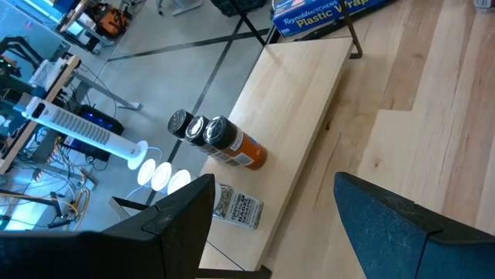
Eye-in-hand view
How far left/right must the TCP travel to sit in line with the black-lidded jar @ (196, 126)?
Answer:
left: 3.5in
left or right of the jaws: the black lid @ (181, 118)
Answer:
left
Is the gripper's aim off the dark-lidded jar @ (224, 136) by no more than 1in? Return a boolean.
Answer:
false
How much reach is still needed along the approach axis to get level with the black lid @ (181, 118)?
Answer:
11.3in
How deep is the dark-lidded jar @ (224, 136) relative to the fingertips, in the gripper's pointing direction?
Answer:
8.9in
What distance along the pointing axis separates the jaws from the black-lidded jar @ (196, 126)?
Answer:
10.3in
